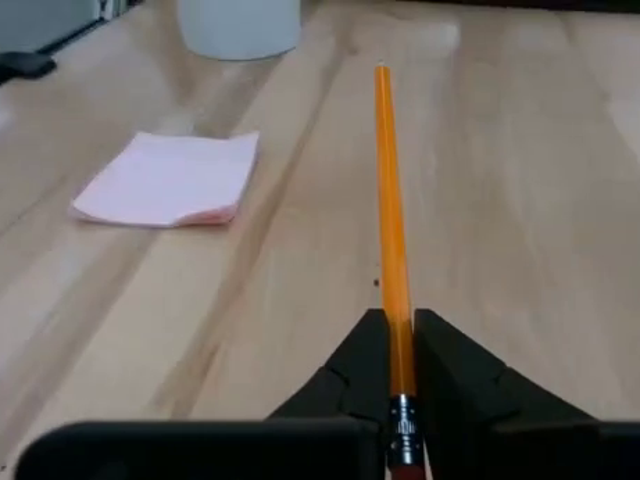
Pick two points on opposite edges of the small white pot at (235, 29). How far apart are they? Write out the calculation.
Actual span ≈ 9.2 cm
Edge pixels: (181, 29), (299, 29)
Apparent span = 299 - 181 = 118 px
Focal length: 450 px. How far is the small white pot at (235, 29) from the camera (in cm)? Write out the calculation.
Depth = focal length * actual span / apparent span = 450 * 9.2 / 118 = 35.1 cm
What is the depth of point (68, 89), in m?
0.312
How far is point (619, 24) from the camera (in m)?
0.421
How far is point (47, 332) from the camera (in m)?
0.165
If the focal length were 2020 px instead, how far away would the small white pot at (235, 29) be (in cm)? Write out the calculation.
Depth = focal length * actual span / apparent span = 2020 * 9.2 / 118 = 157.5 cm
